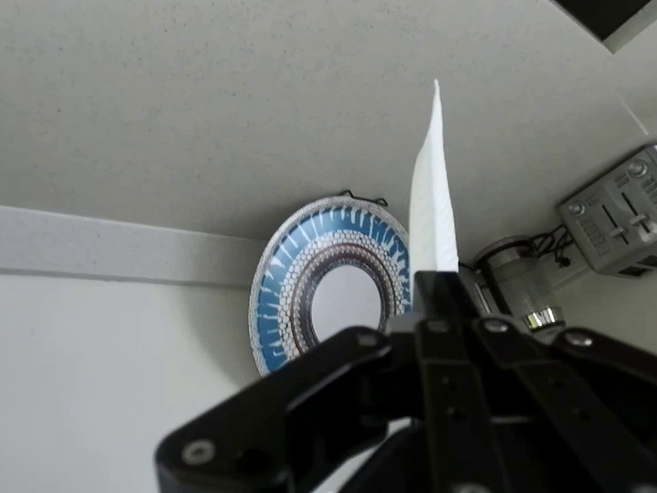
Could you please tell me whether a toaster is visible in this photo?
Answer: Yes, there is a silver toaster on the right side.
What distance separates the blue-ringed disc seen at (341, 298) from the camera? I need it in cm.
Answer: 91.9
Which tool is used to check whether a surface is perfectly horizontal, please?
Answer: A spirit level.
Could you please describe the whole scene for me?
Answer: The view looks over a pale speckled counter that meets a white wall, seen at a tilted angle. A round plate with a blue patterned rim leans near the wall, and a silver toaster and a clear and metallic item with a dark cord sit to the right. In the foreground, a black mechanical gripper holds a thin white piece that tapers to a point.
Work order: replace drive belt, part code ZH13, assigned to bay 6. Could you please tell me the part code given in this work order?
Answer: The part code is ZH13.
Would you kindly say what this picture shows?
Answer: A black gripper holds a thin, pointed white item above a speckled countertop, with a decorative plate and some kitchen appliances nearby.
